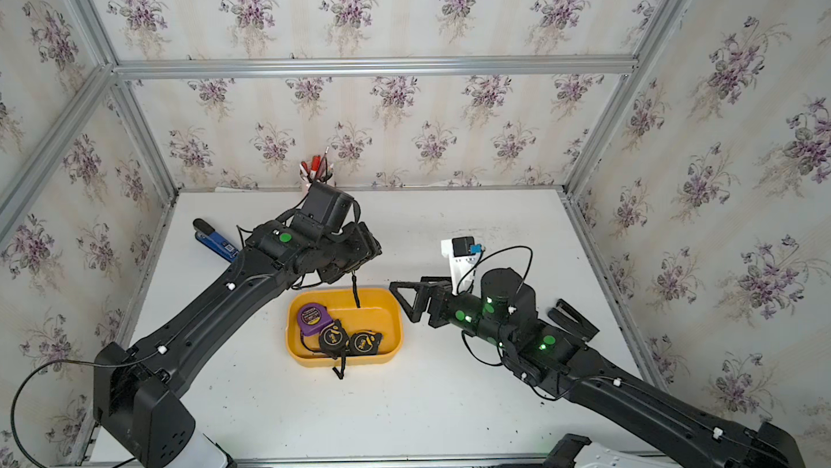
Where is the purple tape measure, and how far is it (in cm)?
(311, 316), 93.4 cm
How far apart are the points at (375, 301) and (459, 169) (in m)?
0.492
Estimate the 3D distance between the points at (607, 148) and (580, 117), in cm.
12.1
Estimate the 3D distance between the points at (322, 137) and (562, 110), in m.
0.628
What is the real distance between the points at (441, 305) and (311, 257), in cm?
22.9
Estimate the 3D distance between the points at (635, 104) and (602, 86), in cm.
8.7
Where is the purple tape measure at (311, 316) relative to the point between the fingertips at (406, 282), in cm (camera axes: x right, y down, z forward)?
-19.0, 9.9, 18.4
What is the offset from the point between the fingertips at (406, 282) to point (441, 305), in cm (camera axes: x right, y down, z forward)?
4.4, 2.4, -9.6
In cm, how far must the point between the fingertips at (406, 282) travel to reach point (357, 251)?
12.1
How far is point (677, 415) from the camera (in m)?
0.460
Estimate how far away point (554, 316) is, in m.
0.961
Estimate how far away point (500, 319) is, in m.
0.588
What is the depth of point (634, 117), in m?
1.018
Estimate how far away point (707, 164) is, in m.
0.819
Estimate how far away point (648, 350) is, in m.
0.973
